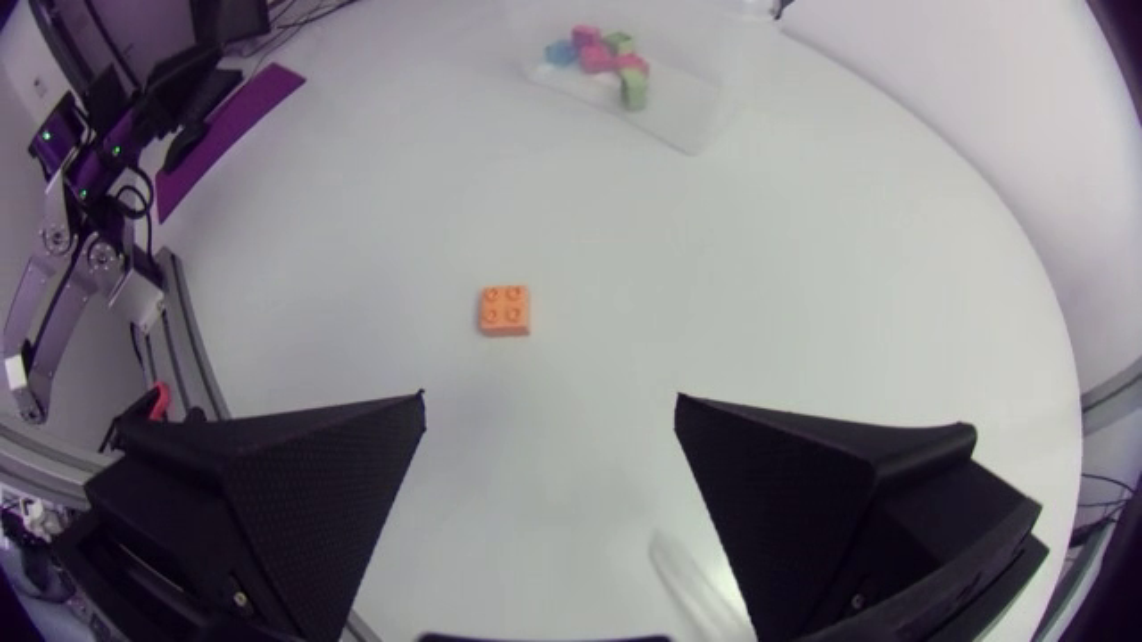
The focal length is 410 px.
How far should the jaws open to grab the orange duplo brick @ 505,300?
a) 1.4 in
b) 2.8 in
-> a) 1.4 in
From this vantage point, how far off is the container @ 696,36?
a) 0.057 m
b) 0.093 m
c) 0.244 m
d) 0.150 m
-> c) 0.244 m
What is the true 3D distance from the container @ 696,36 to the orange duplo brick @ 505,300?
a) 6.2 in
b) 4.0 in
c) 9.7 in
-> c) 9.7 in
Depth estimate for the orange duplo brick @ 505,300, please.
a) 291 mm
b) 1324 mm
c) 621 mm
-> a) 291 mm
